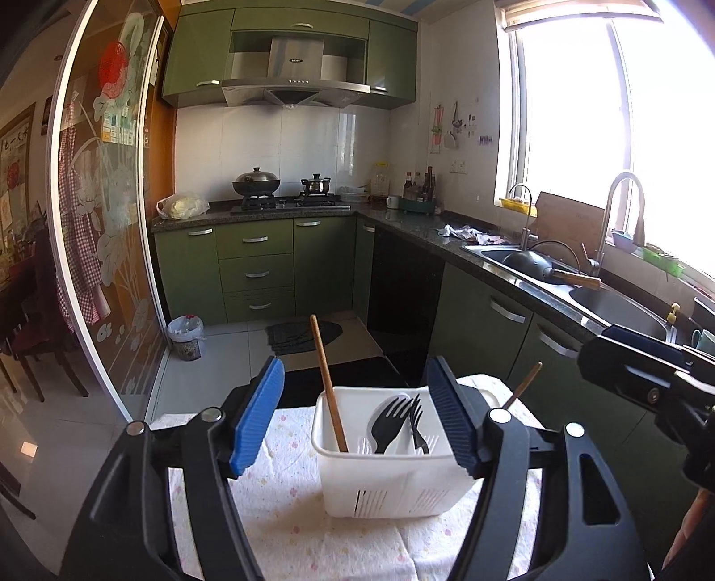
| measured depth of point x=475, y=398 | 8.2 cm |
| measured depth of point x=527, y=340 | 62.2 cm |
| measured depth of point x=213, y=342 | 164.3 cm |
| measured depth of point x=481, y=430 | 6.8 cm |
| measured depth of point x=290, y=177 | 195.8 cm |
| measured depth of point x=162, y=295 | 146.6 cm |
